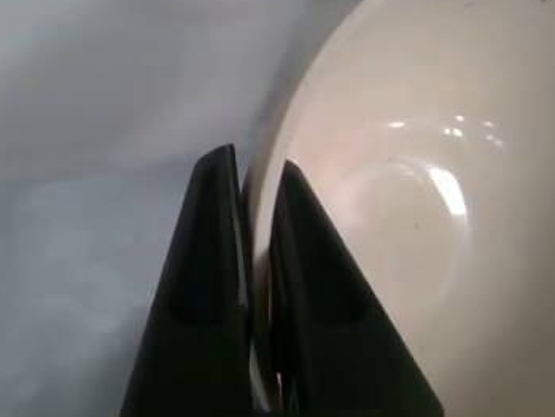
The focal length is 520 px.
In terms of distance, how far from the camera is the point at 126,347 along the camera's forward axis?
24.89 inches

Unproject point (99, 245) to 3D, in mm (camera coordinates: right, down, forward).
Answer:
(-226, 48, 639)

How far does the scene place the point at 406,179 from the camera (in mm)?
168

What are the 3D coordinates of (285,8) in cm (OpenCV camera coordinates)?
(0.4, -11.8, 30.6)

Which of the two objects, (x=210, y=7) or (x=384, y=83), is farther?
(x=210, y=7)

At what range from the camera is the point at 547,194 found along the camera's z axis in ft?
0.56

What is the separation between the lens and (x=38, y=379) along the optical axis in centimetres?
60.2

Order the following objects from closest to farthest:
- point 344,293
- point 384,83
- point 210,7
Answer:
point 344,293
point 384,83
point 210,7

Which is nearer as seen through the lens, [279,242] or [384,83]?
[279,242]

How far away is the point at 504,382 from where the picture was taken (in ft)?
0.54

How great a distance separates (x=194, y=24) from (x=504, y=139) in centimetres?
18.3

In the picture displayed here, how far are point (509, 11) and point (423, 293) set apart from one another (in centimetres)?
8.5

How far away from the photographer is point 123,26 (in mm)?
259

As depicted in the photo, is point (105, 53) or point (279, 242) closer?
point (279, 242)

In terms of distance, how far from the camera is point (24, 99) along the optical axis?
305mm

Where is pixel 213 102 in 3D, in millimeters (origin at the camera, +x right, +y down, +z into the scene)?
(-53, -87, 424)

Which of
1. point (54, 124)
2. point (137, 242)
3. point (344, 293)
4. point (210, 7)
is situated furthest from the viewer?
point (137, 242)

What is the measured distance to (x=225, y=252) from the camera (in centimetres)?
8.7

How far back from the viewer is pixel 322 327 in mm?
78

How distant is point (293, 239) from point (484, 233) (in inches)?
4.16

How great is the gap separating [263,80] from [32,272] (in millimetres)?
398

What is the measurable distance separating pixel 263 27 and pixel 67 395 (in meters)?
0.51

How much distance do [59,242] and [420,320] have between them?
1.824 feet
